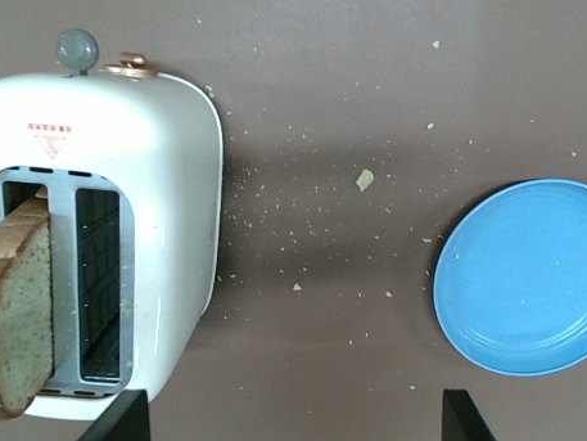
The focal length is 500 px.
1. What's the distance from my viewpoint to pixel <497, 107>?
428 mm
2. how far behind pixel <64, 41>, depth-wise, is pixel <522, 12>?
112 mm
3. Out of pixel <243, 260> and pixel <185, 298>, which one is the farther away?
Pixel <243, 260>
